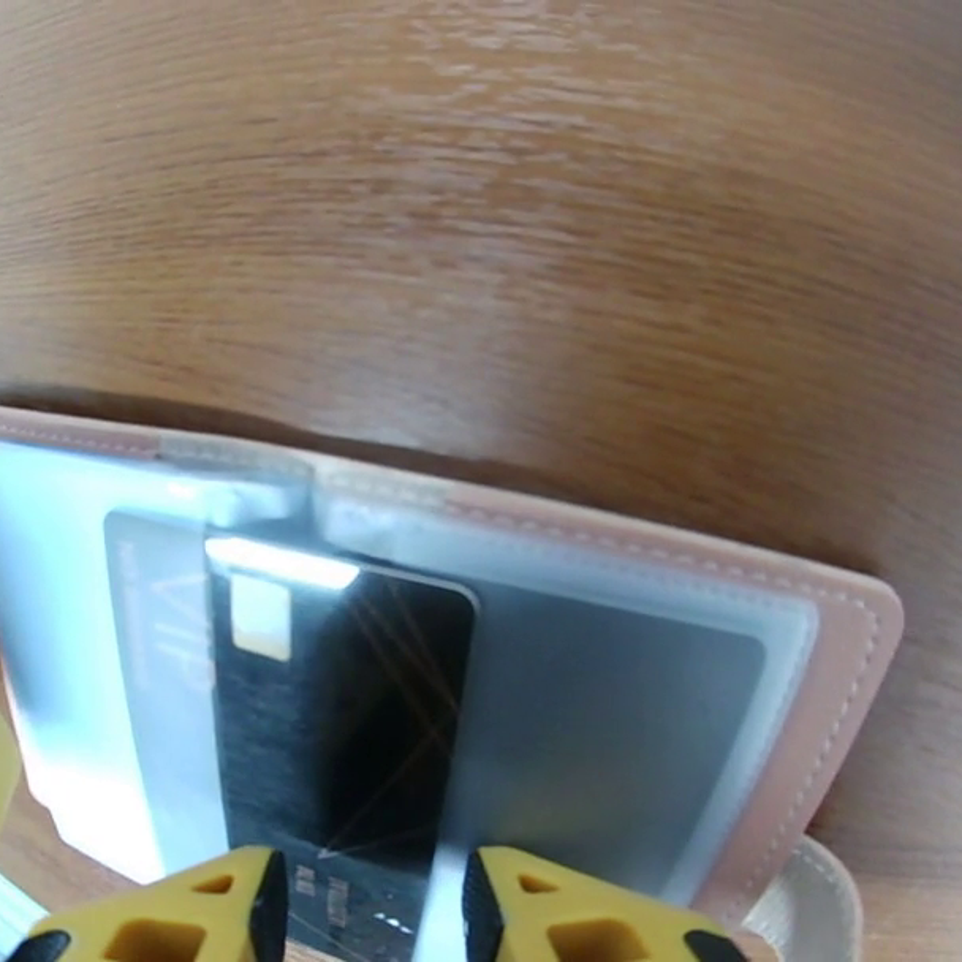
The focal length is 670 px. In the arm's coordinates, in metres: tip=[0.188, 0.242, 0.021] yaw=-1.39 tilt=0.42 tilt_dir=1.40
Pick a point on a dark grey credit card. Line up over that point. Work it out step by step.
Dark grey credit card: pixel (337, 711)
Going straight down, the gripper lands at: (418, 843)
Offset right in the image ≈ -0.011 m
Offset up in the image ≈ 0.023 m
Image right, in the arm's axes = (cos(yaw), sin(yaw)) = (cos(-1.39), sin(-1.39)) = (0.180, -0.984)
Image up, in the arm's axes = (-sin(yaw), cos(yaw)) = (0.984, 0.180)
Move = offset right × image right + offset up × image up = -0.011 × (0.180, -0.984) + 0.023 × (0.984, 0.180) = (0.021, 0.015) m
New position = tip + move = (0.188, 0.242) + (0.021, 0.015) = (0.209, 0.257) m
Length of the move = √(0.021² + 0.015²) = 0.026 m
Lined up already (within 0.02 m)? 0.026 ≥ 0.02, so no
